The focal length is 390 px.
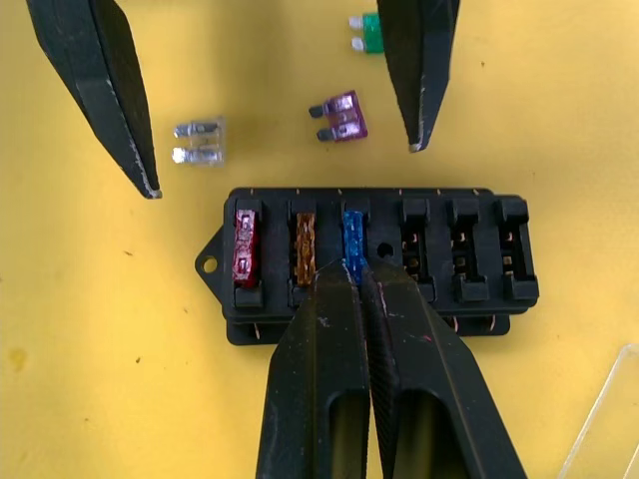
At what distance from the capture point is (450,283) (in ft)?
0.391

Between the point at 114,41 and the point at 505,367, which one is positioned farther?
the point at 505,367

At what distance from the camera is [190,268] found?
5.33 inches

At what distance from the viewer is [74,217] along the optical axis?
13.6 centimetres

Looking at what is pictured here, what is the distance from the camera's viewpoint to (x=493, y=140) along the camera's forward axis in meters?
0.156

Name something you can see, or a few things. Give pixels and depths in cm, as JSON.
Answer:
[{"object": "fuse box", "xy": [386, 232], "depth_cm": 12.1}]

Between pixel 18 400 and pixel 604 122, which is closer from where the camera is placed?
pixel 18 400

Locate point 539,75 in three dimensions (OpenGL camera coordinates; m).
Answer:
(0.090, 0.066, -0.165)

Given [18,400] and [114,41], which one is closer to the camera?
[114,41]

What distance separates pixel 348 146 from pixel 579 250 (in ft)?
0.312

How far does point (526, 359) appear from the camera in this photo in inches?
5.48

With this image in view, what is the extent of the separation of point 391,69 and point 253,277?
7.1 centimetres

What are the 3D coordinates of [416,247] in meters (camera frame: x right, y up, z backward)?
(0.029, -0.004, -0.124)

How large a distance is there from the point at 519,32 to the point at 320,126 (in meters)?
0.096

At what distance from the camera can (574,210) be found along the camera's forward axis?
0.153 m

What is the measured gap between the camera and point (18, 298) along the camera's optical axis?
0.129 meters

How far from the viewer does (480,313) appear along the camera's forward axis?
120mm
